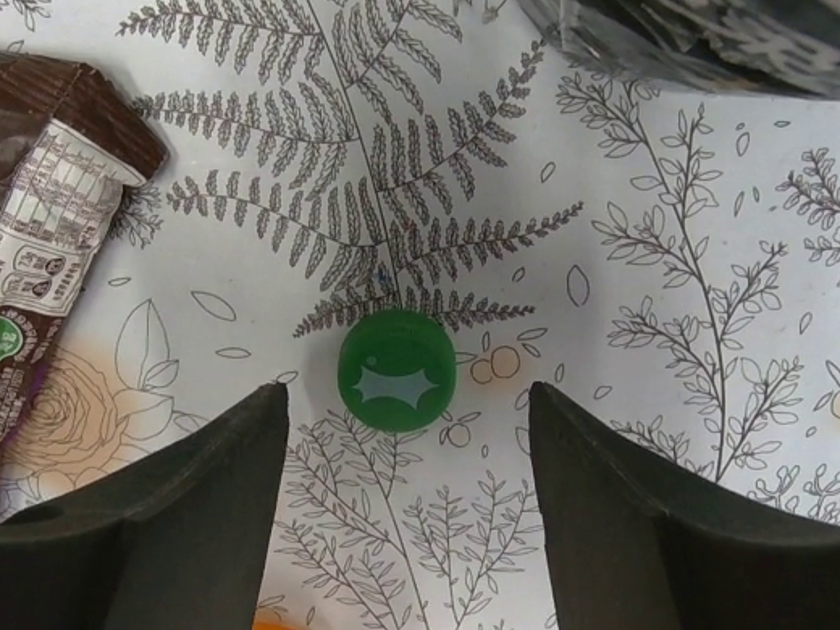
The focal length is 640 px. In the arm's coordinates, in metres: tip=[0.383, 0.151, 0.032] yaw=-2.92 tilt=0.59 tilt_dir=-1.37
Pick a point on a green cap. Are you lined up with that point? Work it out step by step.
Green cap: pixel (396, 370)
Where the gripper would land: (406, 390)
Gap right in the image ≈ -0.003 m
Gap up in the image ≈ 0.005 m
Image right, in the arm's axes = (cos(yaw), sin(yaw)) = (cos(-2.92), sin(-2.92)) = (-0.976, -0.220)
Image up, in the arm's axes = (-sin(yaw), cos(yaw)) = (0.220, -0.976)
Move = gap right × image right + gap up × image up = -0.003 × (-0.976, -0.220) + 0.005 × (0.220, -0.976) = (0.004, -0.004) m
New position = tip + move = (0.383, 0.151) + (0.004, -0.004) = (0.387, 0.147) m
Length of the move = √(0.004² + (-0.004)²) = 0.006 m
Lined up (within 0.02 m)? 0.006 < 0.02, so yes
